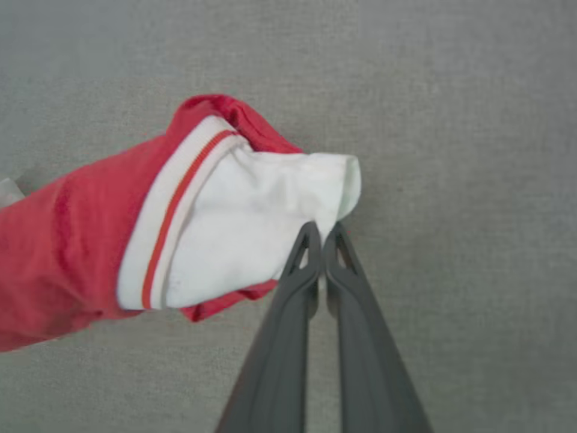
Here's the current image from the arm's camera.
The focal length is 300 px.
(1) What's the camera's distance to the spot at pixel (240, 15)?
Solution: Around 22.8 cm
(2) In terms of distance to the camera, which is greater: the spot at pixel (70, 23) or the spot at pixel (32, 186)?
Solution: The spot at pixel (70, 23)
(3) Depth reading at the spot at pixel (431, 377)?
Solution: Around 15.0 cm
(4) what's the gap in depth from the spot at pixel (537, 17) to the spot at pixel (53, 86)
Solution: Around 9.2 cm
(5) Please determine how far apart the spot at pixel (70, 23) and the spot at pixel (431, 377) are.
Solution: Around 41.5 cm
